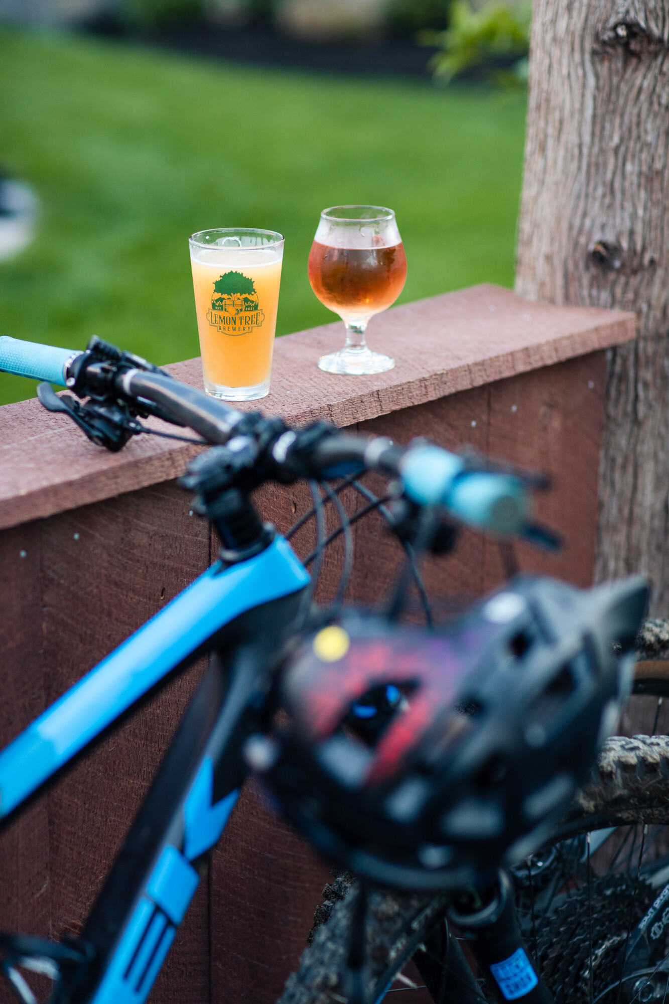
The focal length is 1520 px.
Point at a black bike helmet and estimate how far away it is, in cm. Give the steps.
Pixel: (448, 728)
Edge pixels: (285, 809), (635, 637)
Size in the image = sqrt((635 - 285)^2 + (809 - 637)^2) = 390 px
True size ≈ 23.0 cm
Depth = focal length * true size / size in the image = 1520 * 23.0 / 390 = 89.6 cm
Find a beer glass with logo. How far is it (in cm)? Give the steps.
Pixel: (237, 307)
Edge pixels: (237, 227), (237, 399)
Size in the image = 399 - 227 = 172 px
True size ≈ 15.1 cm
Depth = focal length * true size / size in the image = 1520 * 15.1 / 172 = 133.4 cm
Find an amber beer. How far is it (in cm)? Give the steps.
Pixel: (358, 278)
Edge pixels: (356, 374), (358, 206)
Size in the image = sqrt((358 - 356)^2 + (374 - 206)^2) = 168 px
True size ≈ 15.7 cm
Depth = focal length * true size / size in the image = 1520 * 15.7 / 168 = 142.0 cm
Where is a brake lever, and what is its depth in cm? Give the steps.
Pixel: (93, 417)
Edge pixels: (37, 391), (134, 434)
Size in the image = sqrt((134 - 37)^2 + (434 - 391)^2) = 106 px
True size ≈ 8.4 cm
Depth = focal length * true size / size in the image = 1520 * 8.4 / 106 = 120.5 cm
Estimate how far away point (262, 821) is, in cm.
147.8
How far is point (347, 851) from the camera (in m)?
0.910
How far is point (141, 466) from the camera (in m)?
1.262
